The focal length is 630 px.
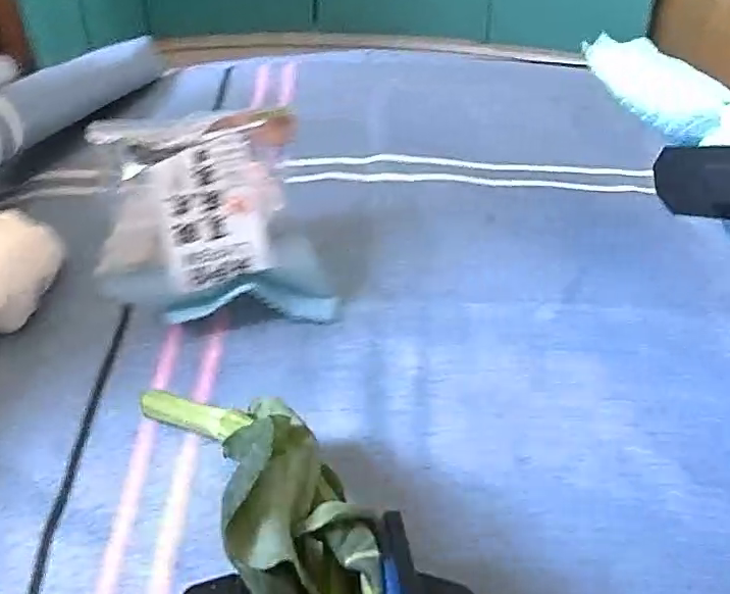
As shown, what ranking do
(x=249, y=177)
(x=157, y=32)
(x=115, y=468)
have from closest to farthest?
(x=115, y=468) → (x=249, y=177) → (x=157, y=32)

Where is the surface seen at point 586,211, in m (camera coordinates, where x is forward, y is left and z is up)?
(0.251, -0.093, 0.037)

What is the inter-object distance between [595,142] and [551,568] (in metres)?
0.219

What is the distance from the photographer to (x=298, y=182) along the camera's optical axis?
264mm

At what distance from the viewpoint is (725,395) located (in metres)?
0.182

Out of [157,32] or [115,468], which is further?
[157,32]

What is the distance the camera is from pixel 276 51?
1.454 meters

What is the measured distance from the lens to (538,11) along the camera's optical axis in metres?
1.412

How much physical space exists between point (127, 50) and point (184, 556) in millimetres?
286

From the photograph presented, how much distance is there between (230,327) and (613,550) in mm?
134

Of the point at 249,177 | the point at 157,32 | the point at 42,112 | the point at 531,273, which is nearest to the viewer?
the point at 249,177

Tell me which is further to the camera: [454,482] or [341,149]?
[341,149]

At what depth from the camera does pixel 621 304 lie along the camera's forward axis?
0.694 ft

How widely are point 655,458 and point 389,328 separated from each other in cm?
9.3

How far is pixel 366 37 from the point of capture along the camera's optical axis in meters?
1.477

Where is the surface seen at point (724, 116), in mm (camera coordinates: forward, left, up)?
(147, -98, 52)

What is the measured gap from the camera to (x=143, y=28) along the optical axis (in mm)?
1386

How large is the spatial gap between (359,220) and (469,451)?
10.9cm

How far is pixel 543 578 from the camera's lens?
0.139 meters

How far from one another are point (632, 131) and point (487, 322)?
0.167m

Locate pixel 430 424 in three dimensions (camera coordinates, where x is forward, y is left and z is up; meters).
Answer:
(0.175, -0.019, -0.036)

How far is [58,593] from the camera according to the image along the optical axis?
0.131 metres

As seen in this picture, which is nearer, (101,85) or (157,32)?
(101,85)
